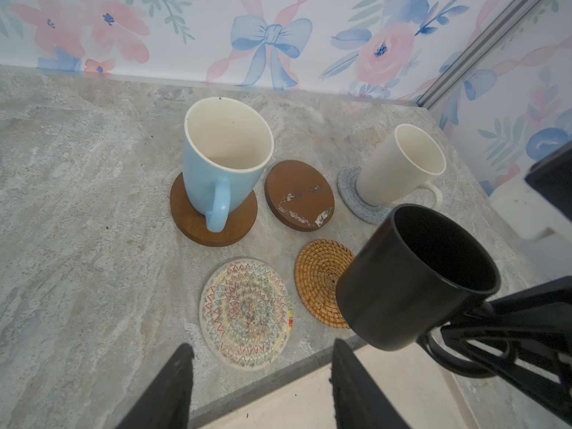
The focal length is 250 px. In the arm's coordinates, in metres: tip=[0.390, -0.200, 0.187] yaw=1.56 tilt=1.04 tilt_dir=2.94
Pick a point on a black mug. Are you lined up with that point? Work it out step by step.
Black mug: at (415, 278)
Spot straight below the gripper: (200, 369)
Error right in the image ~ 0.124 m
Error up in the image ~ 0.046 m
Image right, in the arm's axes = (cos(yaw), sin(yaw)) = (cos(1.56), sin(1.56)) = (0.011, 1.000)
Image up, in the arm's axes = (-sin(yaw), cos(yaw)) = (-1.000, 0.011)
Move = error right * image right + error up * image up = 0.124 * (0.011, 1.000) + 0.046 * (-1.000, 0.011) = (-0.045, 0.125) m
Target = tip + move = (0.390, -0.200) + (-0.045, 0.125) = (0.345, -0.075) m
Distance to move = sqrt((-0.045)**2 + 0.125**2) = 0.133 m
Lined up (within 0.02 m)? 0.133 >= 0.02, so no
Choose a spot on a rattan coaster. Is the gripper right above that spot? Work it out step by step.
Rattan coaster: at (319, 282)
Spot straight below the gripper: (200, 369)
Error right in the image ~ 0.138 m
Error up in the image ~ 0.087 m
Image right, in the arm's axes = (cos(yaw), sin(yaw)) = (cos(1.56), sin(1.56)) = (0.011, 1.000)
Image up, in the arm's axes = (-sin(yaw), cos(yaw)) = (-1.000, 0.011)
Move = error right * image right + error up * image up = 0.138 * (0.011, 1.000) + 0.087 * (-1.000, 0.011) = (-0.085, 0.139) m
Target = tip + move = (0.390, -0.200) + (-0.085, 0.139) = (0.305, -0.061) m
Distance to move = sqrt((-0.085)**2 + 0.139**2) = 0.163 m
Lined up (within 0.02 m)? 0.163 >= 0.02, so no
